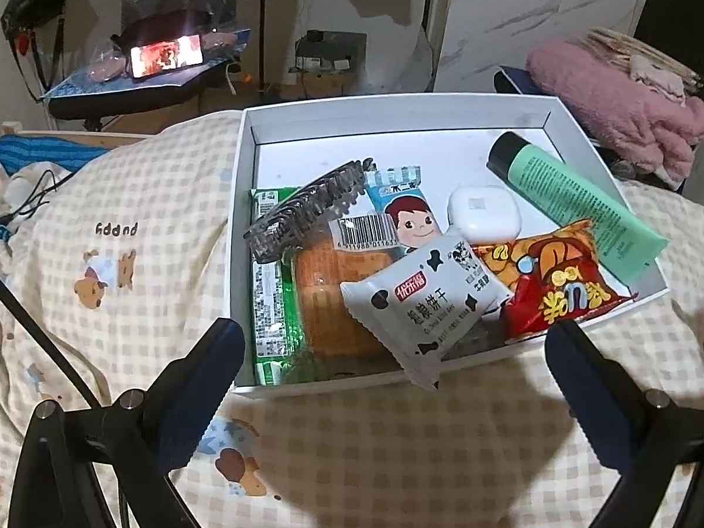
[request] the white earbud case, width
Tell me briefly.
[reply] It measures about 2.0 in.
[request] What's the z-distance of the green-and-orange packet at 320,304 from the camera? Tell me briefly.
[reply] Depth: 6.2 in.
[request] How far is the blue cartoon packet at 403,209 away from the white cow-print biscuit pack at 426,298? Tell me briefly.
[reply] Looks like 3.2 in.
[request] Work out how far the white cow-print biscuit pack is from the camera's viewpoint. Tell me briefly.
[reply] Around 6.1 in.
